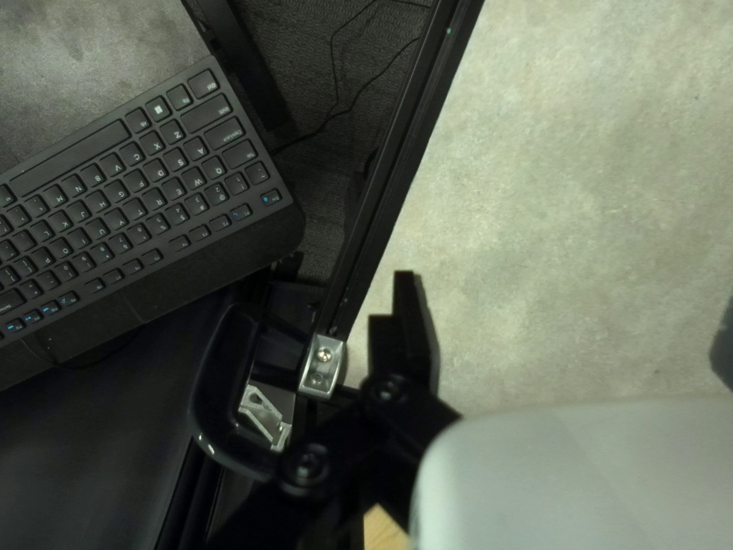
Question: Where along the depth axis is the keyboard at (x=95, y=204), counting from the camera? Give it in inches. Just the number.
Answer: 17.4

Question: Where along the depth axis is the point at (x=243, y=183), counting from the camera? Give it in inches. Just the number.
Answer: 17.2

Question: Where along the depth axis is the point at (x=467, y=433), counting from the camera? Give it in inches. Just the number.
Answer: 3.1

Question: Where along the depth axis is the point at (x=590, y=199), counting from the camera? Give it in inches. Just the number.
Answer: 11.4

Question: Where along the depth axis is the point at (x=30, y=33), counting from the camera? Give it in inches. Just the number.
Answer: 15.8

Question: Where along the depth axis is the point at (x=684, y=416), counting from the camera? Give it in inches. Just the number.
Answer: 3.1

